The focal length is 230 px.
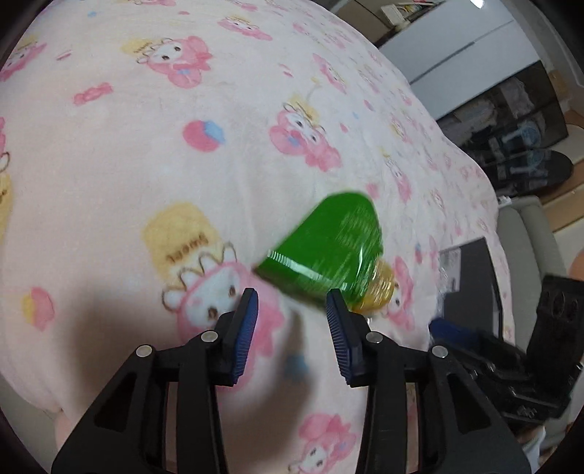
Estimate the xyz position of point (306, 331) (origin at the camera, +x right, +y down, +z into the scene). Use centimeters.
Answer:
(1.0, 6.1, 13.8)

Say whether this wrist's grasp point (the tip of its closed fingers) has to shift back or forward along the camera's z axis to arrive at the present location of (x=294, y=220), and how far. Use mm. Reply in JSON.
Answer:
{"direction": "forward", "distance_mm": 30}

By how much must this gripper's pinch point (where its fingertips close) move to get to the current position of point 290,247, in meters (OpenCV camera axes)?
(0.000, -0.029, 0.010)

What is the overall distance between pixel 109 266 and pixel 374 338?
0.117 meters

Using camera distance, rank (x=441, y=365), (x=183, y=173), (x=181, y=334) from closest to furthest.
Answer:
(x=441, y=365)
(x=181, y=334)
(x=183, y=173)

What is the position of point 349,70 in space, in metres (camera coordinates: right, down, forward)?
(0.132, -0.380, 0.391)

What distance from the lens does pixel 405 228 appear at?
10.95 inches

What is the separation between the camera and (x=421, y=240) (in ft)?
0.990

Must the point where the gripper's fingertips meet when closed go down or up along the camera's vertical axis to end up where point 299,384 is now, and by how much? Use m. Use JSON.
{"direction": "down", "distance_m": 0.059}

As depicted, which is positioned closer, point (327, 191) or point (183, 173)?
point (183, 173)

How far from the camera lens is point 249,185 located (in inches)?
5.68

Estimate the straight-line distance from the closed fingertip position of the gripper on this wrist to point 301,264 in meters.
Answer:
0.021

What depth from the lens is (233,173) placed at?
13.9cm

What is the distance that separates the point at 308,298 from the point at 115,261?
0.390ft

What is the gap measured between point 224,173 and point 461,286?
38.1 cm

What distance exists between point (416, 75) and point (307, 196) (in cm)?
196.9

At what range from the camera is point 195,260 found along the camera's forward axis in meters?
0.106

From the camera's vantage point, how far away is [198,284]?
0.104m

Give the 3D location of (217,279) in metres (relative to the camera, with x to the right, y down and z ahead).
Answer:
(-0.038, 0.022, 0.111)

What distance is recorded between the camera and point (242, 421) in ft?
0.302

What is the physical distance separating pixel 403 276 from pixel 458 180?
89.9cm

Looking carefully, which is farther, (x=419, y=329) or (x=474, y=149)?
(x=474, y=149)

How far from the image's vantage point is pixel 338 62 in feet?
1.211

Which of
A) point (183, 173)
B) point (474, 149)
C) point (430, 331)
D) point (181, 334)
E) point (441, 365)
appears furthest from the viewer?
point (474, 149)

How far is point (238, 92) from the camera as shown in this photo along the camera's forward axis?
0.162m

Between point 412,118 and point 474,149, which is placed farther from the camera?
point 474,149

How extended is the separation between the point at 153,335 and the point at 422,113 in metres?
1.024
